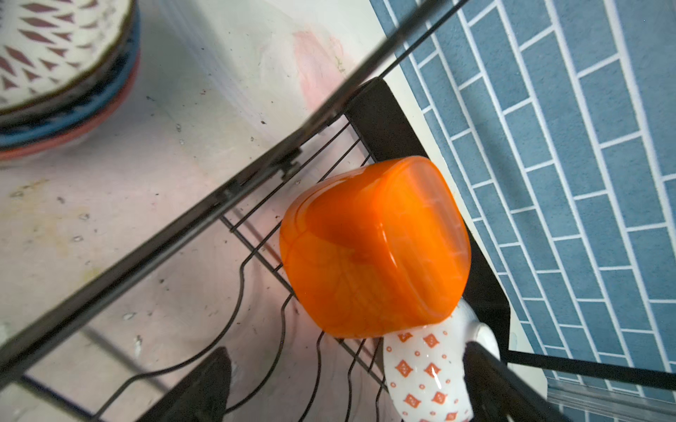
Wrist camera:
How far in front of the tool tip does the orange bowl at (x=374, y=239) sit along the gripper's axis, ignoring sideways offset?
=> 3.6 cm or so.
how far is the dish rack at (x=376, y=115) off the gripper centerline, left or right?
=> From here, 3.2 cm right.
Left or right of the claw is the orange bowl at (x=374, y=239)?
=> Pretty sure it's right.
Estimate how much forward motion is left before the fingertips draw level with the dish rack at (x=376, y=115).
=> Looks like 16.7 cm.
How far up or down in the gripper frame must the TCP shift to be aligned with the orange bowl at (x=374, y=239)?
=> The gripper's vertical error to the orange bowl at (x=374, y=239), expressed in its own frame, is 2.9 cm up.
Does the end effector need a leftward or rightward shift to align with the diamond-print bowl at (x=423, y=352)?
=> Confirmed: right.
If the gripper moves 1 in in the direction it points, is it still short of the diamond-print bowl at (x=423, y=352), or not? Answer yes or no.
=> yes
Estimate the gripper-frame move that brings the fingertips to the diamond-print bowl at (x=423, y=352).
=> Move the gripper 6.2 cm right, 7.6 cm down and 5.7 cm forward.
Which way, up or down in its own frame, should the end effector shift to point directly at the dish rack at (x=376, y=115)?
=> In the tool frame, pointing straight at the dish rack at (x=376, y=115) requires the gripper to move up.
